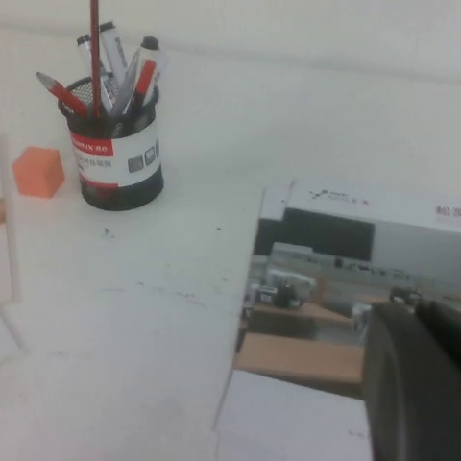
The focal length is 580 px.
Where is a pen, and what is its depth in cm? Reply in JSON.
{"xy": [65, 96], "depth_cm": 50.7}
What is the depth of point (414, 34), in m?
0.693
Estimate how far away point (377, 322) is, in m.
0.111
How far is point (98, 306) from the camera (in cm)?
46.5
